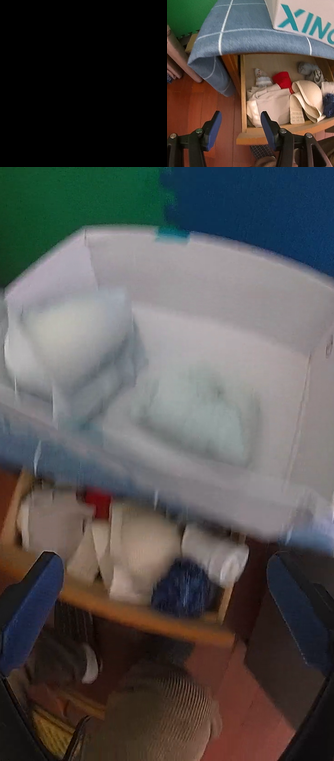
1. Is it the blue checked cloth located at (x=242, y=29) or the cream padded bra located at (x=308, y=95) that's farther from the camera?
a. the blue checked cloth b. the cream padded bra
b.
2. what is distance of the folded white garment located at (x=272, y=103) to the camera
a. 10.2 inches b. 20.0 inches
a.
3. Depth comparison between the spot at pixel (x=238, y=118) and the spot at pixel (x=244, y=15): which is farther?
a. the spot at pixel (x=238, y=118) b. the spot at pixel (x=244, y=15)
a.
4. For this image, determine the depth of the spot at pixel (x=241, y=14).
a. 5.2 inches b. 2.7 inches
a.
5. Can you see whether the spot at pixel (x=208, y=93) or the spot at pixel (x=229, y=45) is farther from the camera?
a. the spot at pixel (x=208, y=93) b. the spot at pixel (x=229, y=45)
a.
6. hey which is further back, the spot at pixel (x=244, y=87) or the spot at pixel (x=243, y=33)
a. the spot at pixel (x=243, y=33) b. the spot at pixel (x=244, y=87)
b.
